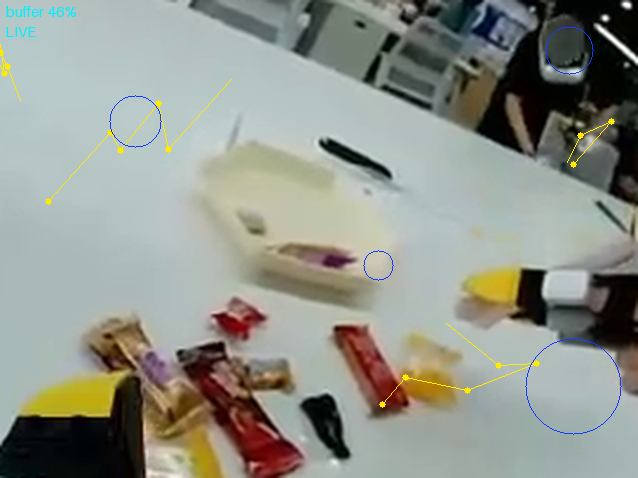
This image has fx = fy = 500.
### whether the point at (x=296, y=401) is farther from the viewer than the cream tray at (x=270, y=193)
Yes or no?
no

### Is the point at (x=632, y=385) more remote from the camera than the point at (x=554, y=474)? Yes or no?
no

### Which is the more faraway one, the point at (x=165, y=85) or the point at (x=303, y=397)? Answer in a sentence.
Of the pair the point at (x=165, y=85) and the point at (x=303, y=397), the one farther out is the point at (x=165, y=85).

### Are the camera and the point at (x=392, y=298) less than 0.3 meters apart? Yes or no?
no

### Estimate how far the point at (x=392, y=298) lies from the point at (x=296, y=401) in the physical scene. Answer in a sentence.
The real-world distance between the point at (x=296, y=401) and the point at (x=392, y=298) is approximately 0.187 meters.

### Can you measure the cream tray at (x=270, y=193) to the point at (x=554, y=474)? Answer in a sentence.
The segment joining the cream tray at (x=270, y=193) and the point at (x=554, y=474) has a length of 0.387 meters.

